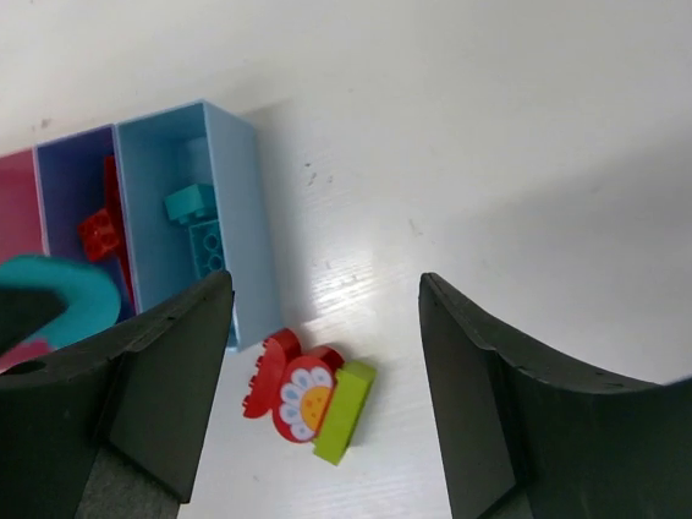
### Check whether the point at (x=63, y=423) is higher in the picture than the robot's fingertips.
no

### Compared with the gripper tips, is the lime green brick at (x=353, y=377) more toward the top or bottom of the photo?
bottom

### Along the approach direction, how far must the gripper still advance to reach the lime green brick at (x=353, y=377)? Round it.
2 in

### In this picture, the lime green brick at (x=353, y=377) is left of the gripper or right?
right

